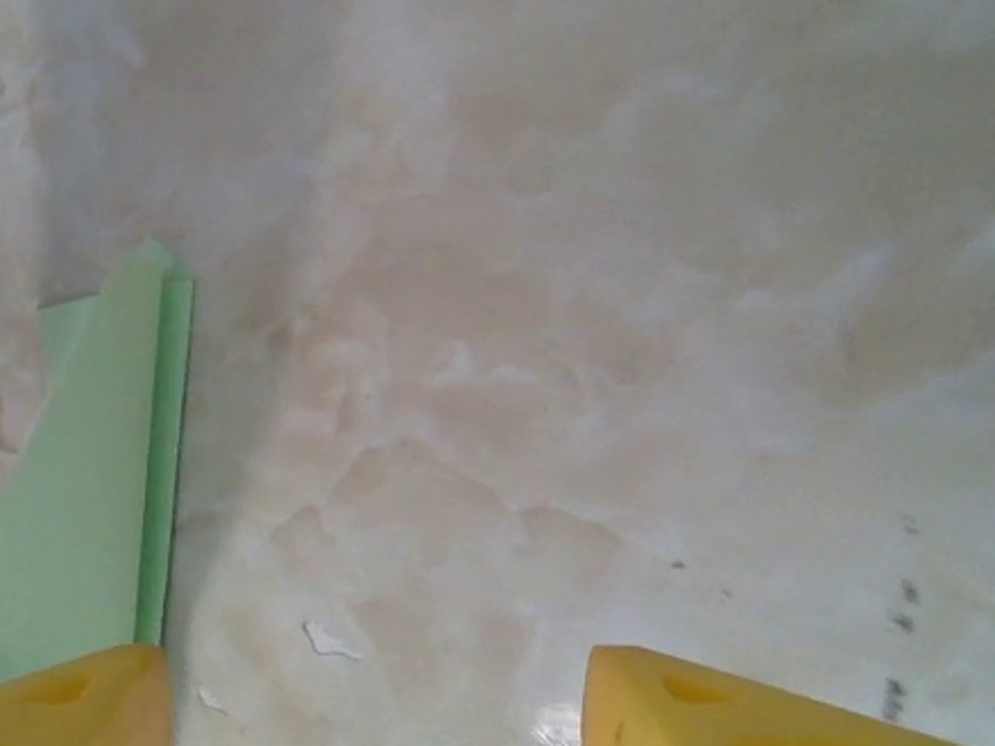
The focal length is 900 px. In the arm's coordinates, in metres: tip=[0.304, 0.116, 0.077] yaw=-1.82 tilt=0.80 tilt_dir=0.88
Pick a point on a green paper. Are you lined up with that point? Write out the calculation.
Green paper: at (112, 400)
Going straight down, the gripper lands at: (660, 530)
Error right in the picture ≈ -0.141 m
Error up in the picture ≈ 0.004 m
Picture right, in the arm's axes = (cos(yaw), sin(yaw)) = (cos(-1.82), sin(-1.82)) = (-0.247, -0.969)
Picture up, in the arm's axes = (-sin(yaw), cos(yaw)) = (0.969, -0.247)
Move = error right · picture right + error up · picture up = -0.141 · (-0.247, -0.969) + 0.004 · (0.969, -0.247) = (0.039, 0.136) m
Target = tip + move = (0.304, 0.116) + (0.039, 0.136) = (0.343, 0.252) m
Distance to move = √(0.039² + 0.136²) = 0.141 m
Lined up (within 0.02 m)? 0.141 ≥ 0.02, so no
